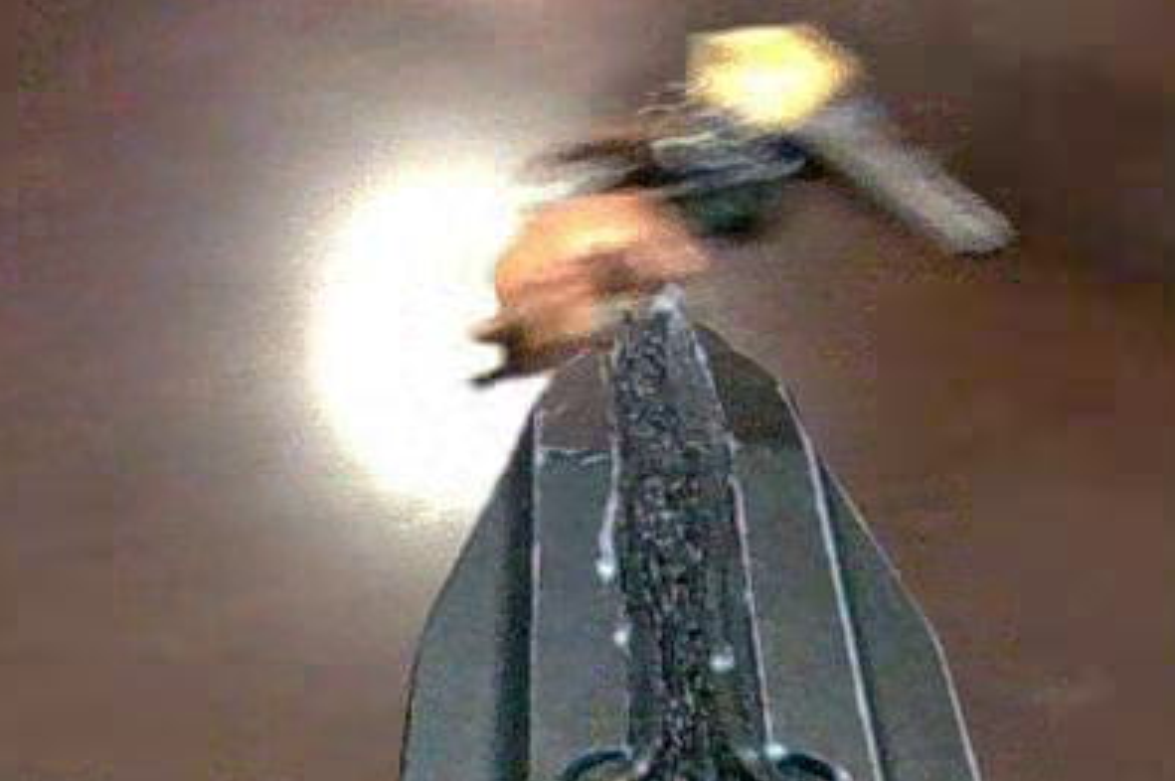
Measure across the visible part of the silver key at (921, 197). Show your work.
Physical size ≈ 3.3 cm
Opposite edges: (822, 107), (981, 251)
Size in pixels = √((981 − 822)² + (251 − 107)²) = 215 px
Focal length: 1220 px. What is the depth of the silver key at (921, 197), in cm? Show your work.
Depth = focal length × physical size ÷ size in pixels = 1220 × 3.3 ÷ 215 = 18.7 cm
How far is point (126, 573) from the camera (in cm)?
16.4
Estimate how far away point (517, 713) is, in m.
0.070
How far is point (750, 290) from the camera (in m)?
0.189
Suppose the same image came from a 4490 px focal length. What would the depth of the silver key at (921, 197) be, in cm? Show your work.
Depth = focal length × physical size ÷ size in pixels = 4490 × 3.3 ÷ 215 = 68.9 cm
